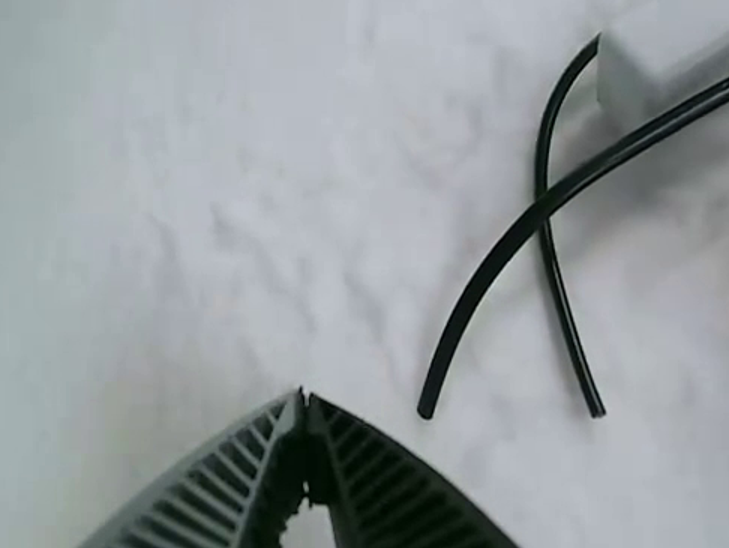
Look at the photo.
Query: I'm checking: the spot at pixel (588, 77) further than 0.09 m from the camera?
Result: yes
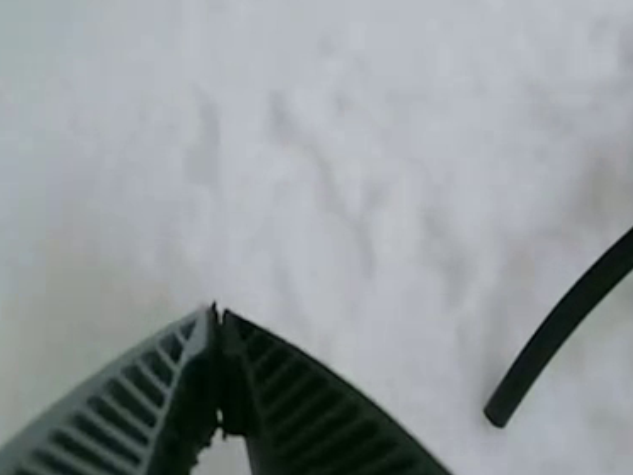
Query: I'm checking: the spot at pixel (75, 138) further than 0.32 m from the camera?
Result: no
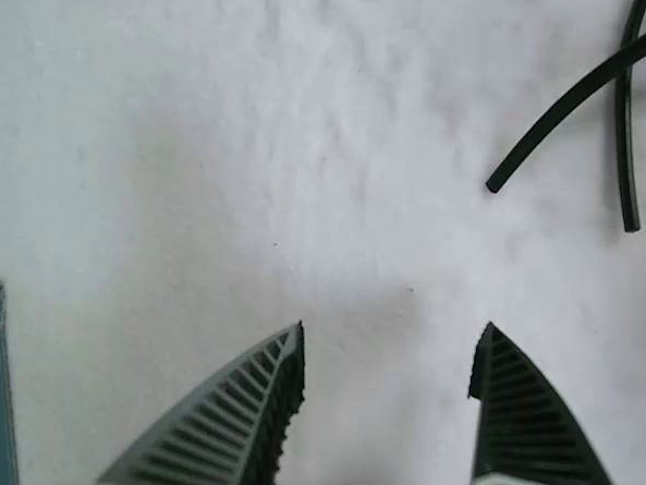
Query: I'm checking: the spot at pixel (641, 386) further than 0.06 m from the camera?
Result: yes
